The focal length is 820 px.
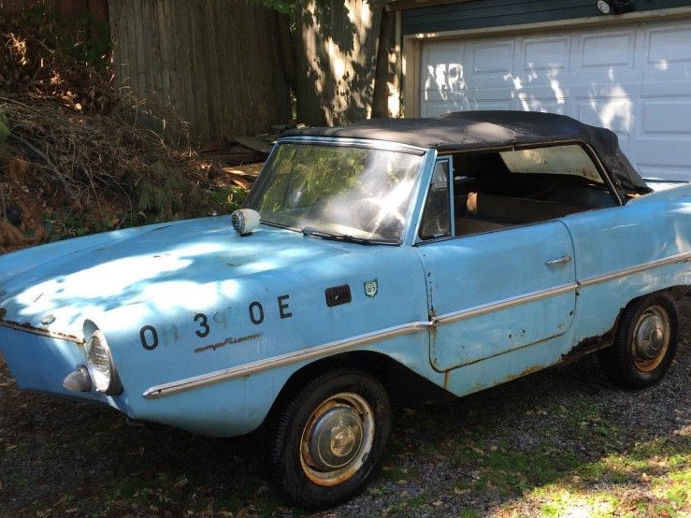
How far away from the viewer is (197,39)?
10.4 metres

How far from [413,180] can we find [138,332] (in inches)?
64.2

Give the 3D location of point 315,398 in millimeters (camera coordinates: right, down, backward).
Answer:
(-127, 594, -3493)

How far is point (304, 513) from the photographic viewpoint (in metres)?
3.62

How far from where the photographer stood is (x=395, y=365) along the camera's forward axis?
150 inches

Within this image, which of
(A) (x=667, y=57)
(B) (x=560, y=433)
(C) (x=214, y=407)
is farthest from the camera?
(A) (x=667, y=57)

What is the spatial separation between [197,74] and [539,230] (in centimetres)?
707

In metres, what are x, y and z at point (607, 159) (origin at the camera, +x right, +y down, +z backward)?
(1.63, -0.62, -5.05)

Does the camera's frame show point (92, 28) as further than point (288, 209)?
Yes

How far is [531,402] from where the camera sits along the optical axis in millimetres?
4923

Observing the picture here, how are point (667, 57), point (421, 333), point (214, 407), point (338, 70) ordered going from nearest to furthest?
point (214, 407), point (421, 333), point (667, 57), point (338, 70)

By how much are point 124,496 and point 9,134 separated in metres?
4.18

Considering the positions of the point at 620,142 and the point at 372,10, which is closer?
the point at 620,142

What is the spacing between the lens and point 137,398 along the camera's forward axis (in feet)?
9.95

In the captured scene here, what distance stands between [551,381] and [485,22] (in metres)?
4.86

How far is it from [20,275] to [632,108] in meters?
5.79

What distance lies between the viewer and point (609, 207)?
493 centimetres

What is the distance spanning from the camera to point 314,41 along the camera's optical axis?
1155 cm

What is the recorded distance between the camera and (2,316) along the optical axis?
366cm

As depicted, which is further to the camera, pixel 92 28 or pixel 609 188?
pixel 92 28

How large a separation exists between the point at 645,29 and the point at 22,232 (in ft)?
18.8

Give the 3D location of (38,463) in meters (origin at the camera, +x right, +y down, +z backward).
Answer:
(-1.54, 1.03, -4.17)

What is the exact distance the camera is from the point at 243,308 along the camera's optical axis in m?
3.26
